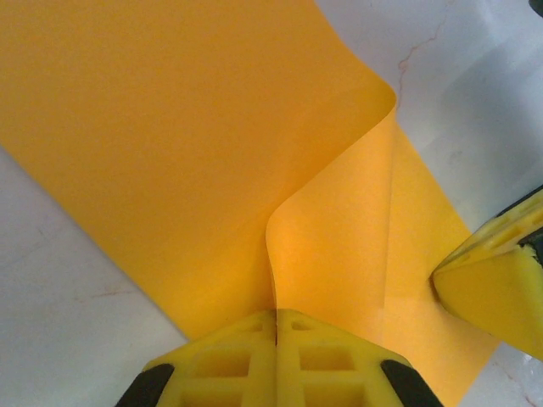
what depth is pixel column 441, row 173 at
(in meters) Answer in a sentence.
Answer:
Pixel column 441, row 173 is at a depth of 0.126 meters.
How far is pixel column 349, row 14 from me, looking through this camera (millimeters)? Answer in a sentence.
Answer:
In camera coordinates, pixel column 349, row 14 has a depth of 115 millimeters.
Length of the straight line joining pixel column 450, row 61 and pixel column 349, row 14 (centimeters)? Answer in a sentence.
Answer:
A straight line from pixel column 450, row 61 to pixel column 349, row 14 would be 4.8 centimeters long.
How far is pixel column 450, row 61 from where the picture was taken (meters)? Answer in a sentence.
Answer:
Pixel column 450, row 61 sits 0.131 meters from the camera.
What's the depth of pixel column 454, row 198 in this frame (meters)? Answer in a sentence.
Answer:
Seen from the camera, pixel column 454, row 198 lies at a depth of 0.128 meters.
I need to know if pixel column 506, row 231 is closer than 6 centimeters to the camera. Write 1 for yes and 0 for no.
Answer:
0
